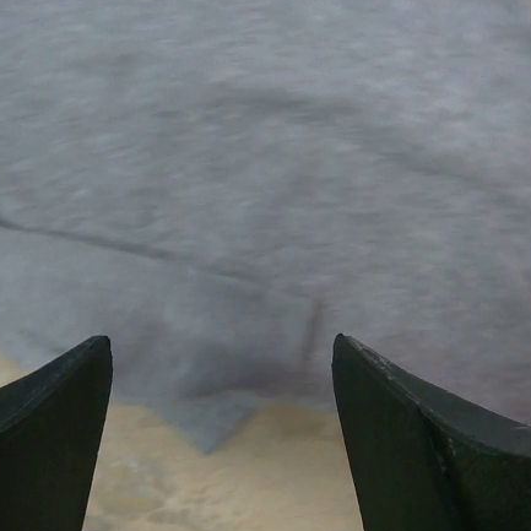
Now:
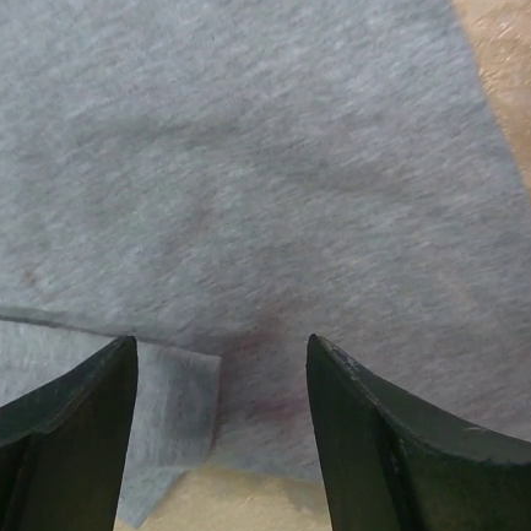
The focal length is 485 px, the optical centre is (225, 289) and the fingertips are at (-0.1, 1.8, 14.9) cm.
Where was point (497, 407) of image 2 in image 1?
out of view
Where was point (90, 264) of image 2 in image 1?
[202, 212]
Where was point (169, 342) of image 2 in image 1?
[266, 284]
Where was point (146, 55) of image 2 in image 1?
[282, 40]
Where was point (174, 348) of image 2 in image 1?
[270, 290]
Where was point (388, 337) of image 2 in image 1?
[449, 304]
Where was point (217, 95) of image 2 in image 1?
[336, 79]
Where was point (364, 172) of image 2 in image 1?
[450, 159]
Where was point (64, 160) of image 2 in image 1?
[196, 119]
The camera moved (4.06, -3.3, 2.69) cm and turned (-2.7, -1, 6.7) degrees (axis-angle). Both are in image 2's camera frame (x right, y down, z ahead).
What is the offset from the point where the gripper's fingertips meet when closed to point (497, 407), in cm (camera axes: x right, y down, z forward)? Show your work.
Match in image 1: out of view, so can't triangulate
Depth ~ 18.4 cm
Right of the camera ~ 10.5 cm
Down from the camera ~ 4.5 cm
Offset = (right, down, depth) - fingertips = (10.5, 4.5, 18.4) - (-0.1, 1.8, 14.9) = (10.6, 2.7, 3.5) cm
Is that point where the fingertips would close? no
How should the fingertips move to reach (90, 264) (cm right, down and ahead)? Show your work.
Match in image 1: (202, 212)
Lens distortion: small
Corrected for the turn = (202, 212) rotated by (2.7, 1, -6.7) degrees = (200, 191)
Shift in x = 200 - 90 = 110 px
Pixels from centre = 200 - 225 = -25 px
Depth = (focal length * move right - pixels from centre * move ahead) / shift = (485 * 4.06 - (-25) * 2.69) / 110 = (1969.1 - (-67.25)) / 110 = 2036.35 / 110 = 18.5 cm
Right of the camera = (x - centre x) * depth / focal length = (90 - 225) * 18.5 / 485 = -5.1 cm
Down from the camera = (y - centre y) * depth / focal length = (264 - 289) * 18.5 / 485 = -1.0 cm
Offset = (right, down, depth) - fingertips = (-5.1, -1.0, 18.5) - (-0.1, 1.8, 14.9) = (-5.0, -2.8, 3.6) cm
Is that point where the fingertips would close? no
